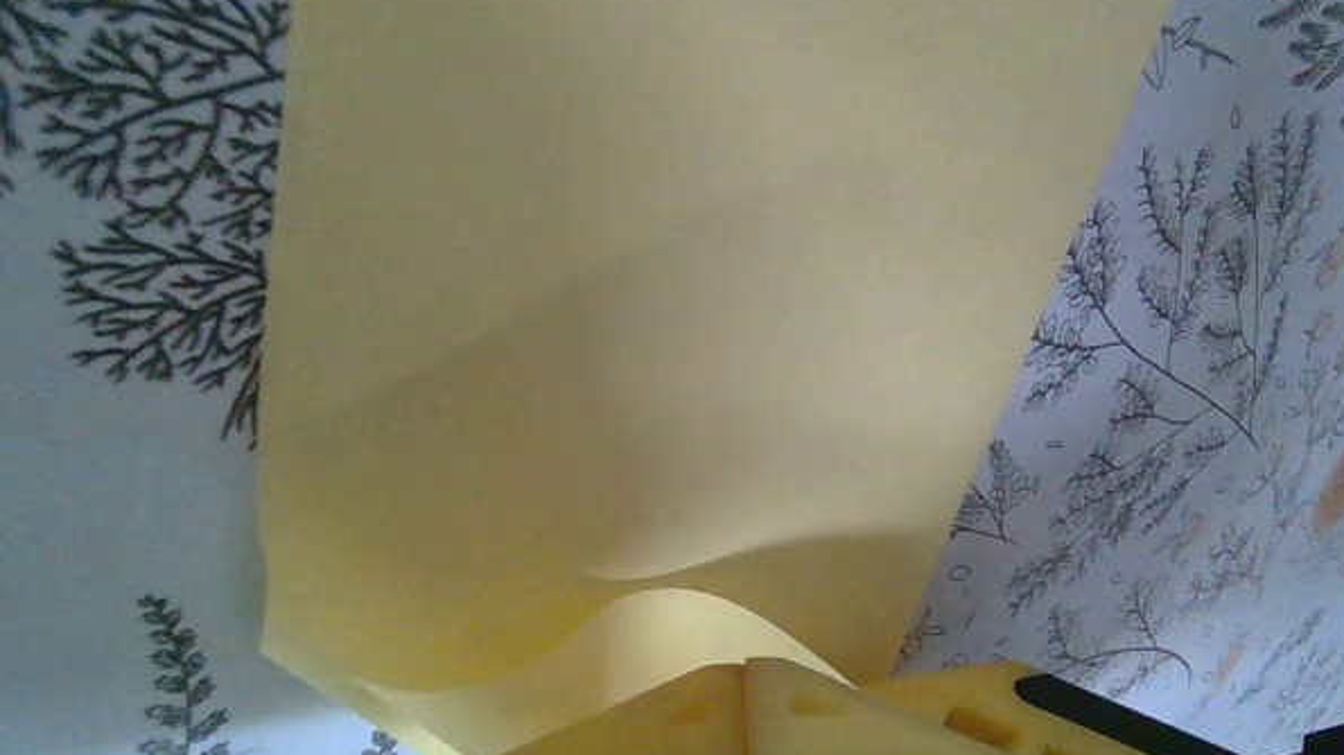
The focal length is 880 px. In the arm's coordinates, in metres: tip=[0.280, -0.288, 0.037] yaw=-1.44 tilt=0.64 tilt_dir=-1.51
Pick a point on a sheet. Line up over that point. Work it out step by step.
Sheet: at (678, 224)
Spot straight below the gripper: (645, 599)
Gap right in the picture: about 0.007 m
Gap up in the picture: about 0.046 m
Picture right, in the arm's axes = (cos(yaw), sin(yaw)) = (cos(-1.44), sin(-1.44)) = (0.130, -0.991)
Picture up, in the arm's axes = (-sin(yaw), cos(yaw)) = (0.991, 0.130)
Move = gap right * picture right + gap up * picture up = 0.007 * (0.130, -0.991) + 0.046 * (0.991, 0.130) = (0.046, -0.001) m
New position = tip + move = (0.280, -0.288) + (0.046, -0.001) = (0.326, -0.289) m
Distance to move = sqrt(0.046^2 + (-0.001)^2) = 0.046 m
Lined up already (within 0.02 m)? 0.046 >= 0.02, so no
